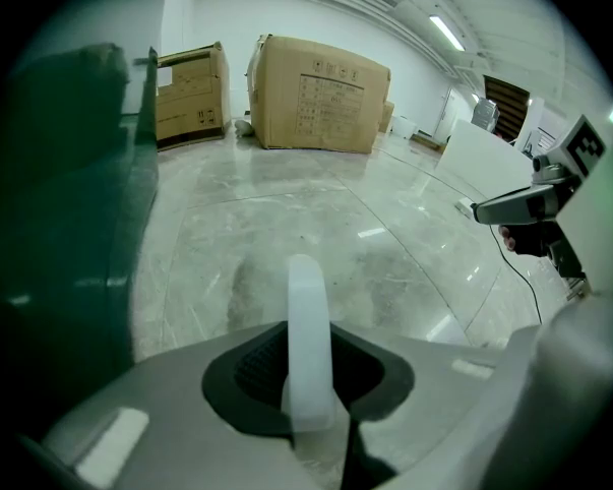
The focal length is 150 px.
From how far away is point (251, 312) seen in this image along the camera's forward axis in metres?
0.159

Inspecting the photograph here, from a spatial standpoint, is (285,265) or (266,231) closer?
(285,265)

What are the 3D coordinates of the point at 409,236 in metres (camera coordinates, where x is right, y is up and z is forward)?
(0.217, 0.018, 0.293)

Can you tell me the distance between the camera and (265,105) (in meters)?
0.430

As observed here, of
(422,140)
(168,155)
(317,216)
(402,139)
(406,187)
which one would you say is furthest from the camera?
(422,140)

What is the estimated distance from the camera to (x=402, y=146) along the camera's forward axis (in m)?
1.333

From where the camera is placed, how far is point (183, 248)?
0.201m

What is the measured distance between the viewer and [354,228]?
28.3cm

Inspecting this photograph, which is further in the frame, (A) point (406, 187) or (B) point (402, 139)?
(B) point (402, 139)

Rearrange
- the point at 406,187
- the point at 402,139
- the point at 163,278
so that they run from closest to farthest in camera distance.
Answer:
1. the point at 163,278
2. the point at 406,187
3. the point at 402,139

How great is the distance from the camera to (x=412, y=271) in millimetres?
229

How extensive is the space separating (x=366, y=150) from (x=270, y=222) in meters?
0.719

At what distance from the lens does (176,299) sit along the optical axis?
15.0cm

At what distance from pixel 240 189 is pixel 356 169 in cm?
41.1

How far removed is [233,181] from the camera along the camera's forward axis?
355 mm

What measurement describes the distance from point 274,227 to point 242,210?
0.261 ft

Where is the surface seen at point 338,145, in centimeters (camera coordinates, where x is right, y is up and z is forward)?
(14.8, 45.7, 63.4)

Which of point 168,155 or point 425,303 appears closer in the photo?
point 425,303

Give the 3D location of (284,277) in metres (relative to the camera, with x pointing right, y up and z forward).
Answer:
(-0.029, -0.042, 0.198)

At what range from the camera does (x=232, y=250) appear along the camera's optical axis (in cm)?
21.2

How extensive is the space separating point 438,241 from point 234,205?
0.460 m

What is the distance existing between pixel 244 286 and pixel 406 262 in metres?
0.258

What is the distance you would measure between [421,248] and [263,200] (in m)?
0.338
